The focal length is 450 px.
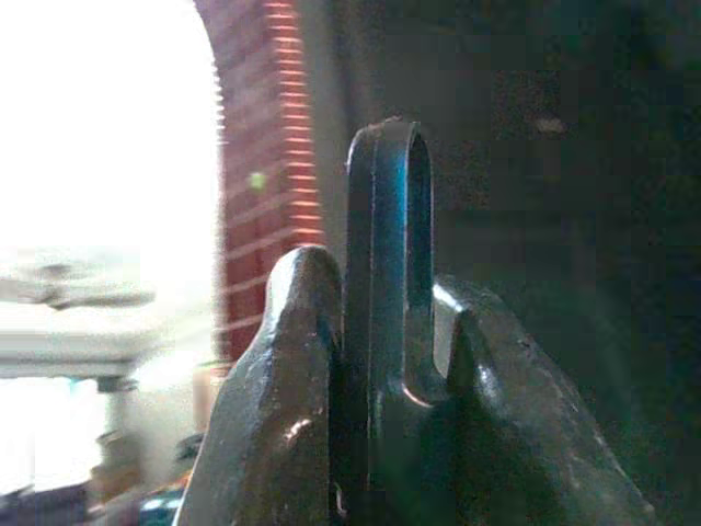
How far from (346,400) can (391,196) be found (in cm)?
3.3

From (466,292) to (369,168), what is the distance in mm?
27

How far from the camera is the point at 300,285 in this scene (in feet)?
0.247

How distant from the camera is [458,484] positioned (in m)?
0.063

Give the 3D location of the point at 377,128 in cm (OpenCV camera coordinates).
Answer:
(0.4, -2.3, 7.7)

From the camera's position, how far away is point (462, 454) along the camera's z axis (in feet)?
0.203

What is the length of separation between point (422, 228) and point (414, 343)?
0.063 ft

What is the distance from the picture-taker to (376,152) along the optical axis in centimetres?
7.5

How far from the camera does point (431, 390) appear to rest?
0.064 metres

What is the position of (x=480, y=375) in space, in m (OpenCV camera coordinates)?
(0.017, 0.015, 0.060)

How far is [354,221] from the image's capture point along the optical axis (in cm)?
7.4

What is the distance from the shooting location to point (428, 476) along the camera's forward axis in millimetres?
62

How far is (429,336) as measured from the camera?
0.069 m

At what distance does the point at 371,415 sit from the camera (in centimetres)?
6.3

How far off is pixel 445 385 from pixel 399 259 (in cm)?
2.0

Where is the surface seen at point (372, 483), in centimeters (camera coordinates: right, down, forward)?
(0.3, 3.1, 6.2)
